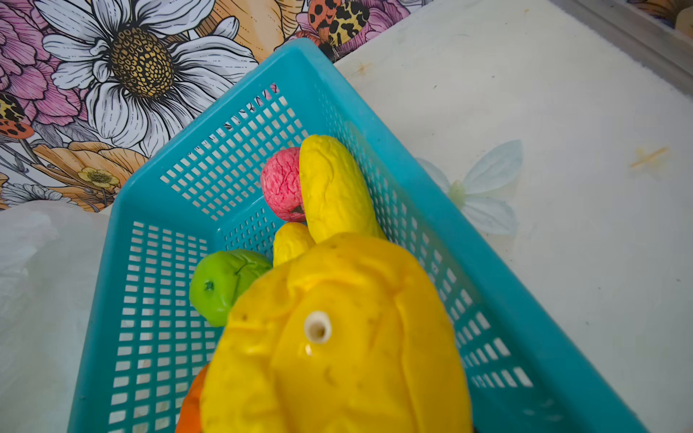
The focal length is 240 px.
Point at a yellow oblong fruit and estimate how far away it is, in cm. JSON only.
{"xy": [338, 205], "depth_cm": 16.1}
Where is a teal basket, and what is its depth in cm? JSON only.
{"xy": [191, 208], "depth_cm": 30.5}
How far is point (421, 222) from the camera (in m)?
0.117
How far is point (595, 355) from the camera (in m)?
0.147
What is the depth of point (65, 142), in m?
0.447
